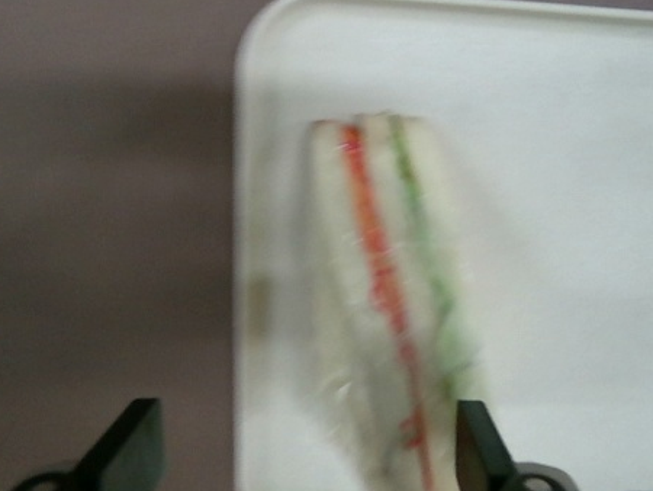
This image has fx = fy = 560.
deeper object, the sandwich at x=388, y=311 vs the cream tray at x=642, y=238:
cream tray
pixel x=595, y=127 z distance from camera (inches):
9.3
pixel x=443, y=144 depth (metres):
0.242
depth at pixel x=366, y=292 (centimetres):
19.3
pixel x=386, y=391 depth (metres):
0.176
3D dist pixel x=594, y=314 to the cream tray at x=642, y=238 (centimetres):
4.1
